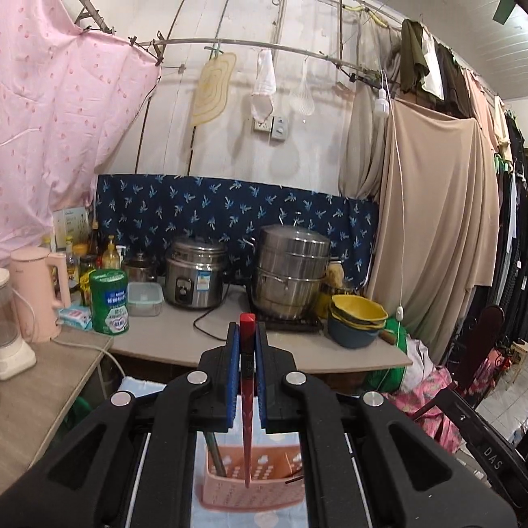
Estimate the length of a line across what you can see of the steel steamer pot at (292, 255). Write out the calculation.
Actual span ≈ 24.5 cm
Edge pixels: (256, 264), (320, 280)
Span in pixels = √((320 - 256)² + (280 - 264)²) = 66 px
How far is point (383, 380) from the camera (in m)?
0.889
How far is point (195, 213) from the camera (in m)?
1.138
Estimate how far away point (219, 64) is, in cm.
85.4
